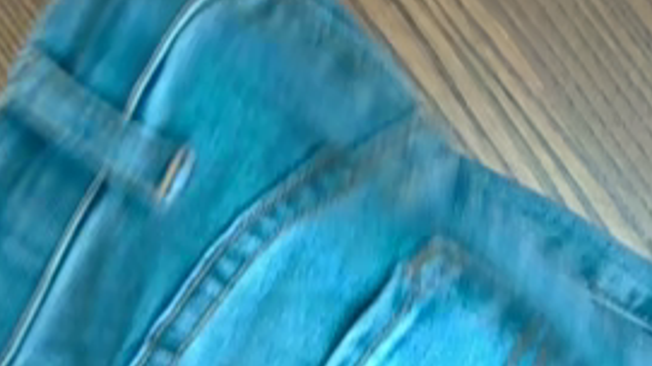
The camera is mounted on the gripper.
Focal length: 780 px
the depth at point column 501, row 97? [millimetres] Just the number.
248

the depth at point column 44, row 307? [millimetres] Just the number.
217

the depth at point column 390, row 85? [millimetres] Just the number.
243

the depth at point column 427, row 126? [millimetres] Just the number.
243

the depth at point column 198, row 352? [millimetres] Just the number.
208

the depth at point column 532, row 220? [millimetres] Just the number.
248

